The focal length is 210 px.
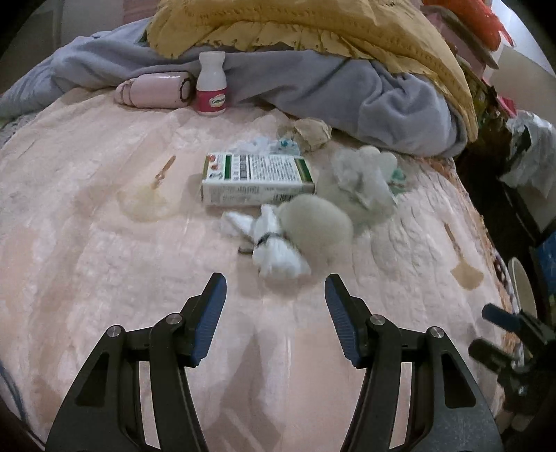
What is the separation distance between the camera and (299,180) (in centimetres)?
19.5

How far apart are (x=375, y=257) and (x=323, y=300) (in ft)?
0.25

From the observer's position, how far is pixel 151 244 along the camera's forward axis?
0.16m

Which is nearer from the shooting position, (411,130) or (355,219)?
(355,219)

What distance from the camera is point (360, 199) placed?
0.15m

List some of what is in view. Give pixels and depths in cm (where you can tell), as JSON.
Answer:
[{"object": "brown paper ball", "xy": [312, 134], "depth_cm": 24.0}, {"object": "pink bedspread", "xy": [104, 194], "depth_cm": 16.5}, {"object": "knotted white wad", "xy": [274, 243], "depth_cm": 15.2}, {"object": "yellow quilt", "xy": [312, 24]}, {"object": "grey blanket", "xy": [312, 87], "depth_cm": 25.8}, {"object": "red label", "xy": [211, 101], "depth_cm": 28.0}]

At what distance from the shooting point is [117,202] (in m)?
0.17

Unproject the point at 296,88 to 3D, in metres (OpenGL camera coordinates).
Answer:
(0.031, 0.202, -0.264)

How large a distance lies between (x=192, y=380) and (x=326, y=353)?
0.10 meters

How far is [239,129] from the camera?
0.27 m

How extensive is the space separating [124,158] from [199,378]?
0.23 m

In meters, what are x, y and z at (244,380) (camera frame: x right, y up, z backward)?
(-0.020, -0.100, -0.112)

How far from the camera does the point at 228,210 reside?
19.7 cm

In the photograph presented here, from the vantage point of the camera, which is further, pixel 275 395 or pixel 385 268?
pixel 385 268

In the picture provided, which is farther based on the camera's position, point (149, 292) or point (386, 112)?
point (386, 112)

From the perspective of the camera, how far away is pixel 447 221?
239 mm

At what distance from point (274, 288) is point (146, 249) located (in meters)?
0.11

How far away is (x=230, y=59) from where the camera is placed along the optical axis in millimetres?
247
